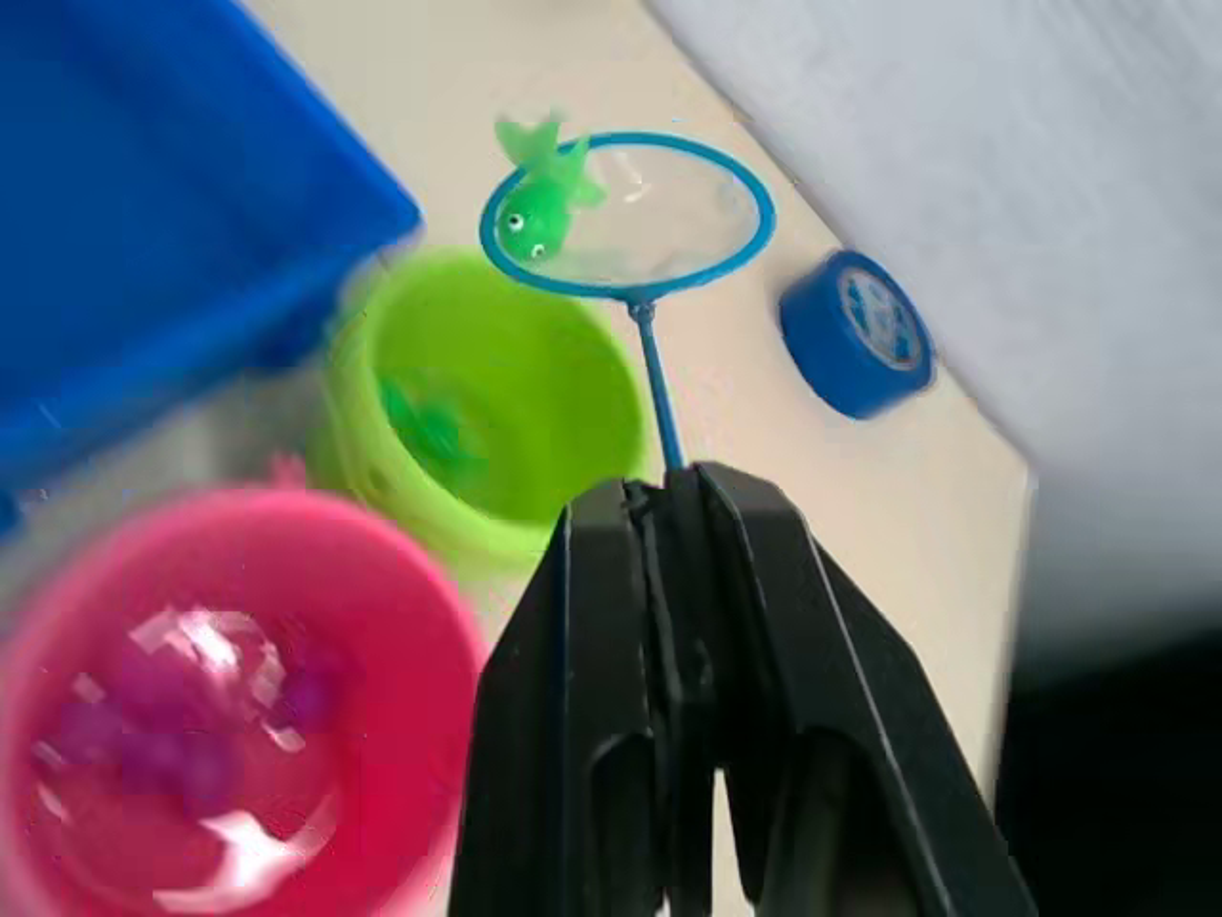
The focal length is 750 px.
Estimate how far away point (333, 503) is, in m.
0.209
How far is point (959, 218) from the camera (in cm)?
61.8
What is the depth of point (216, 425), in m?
0.269
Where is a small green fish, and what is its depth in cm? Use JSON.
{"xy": [531, 220], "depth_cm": 19.6}
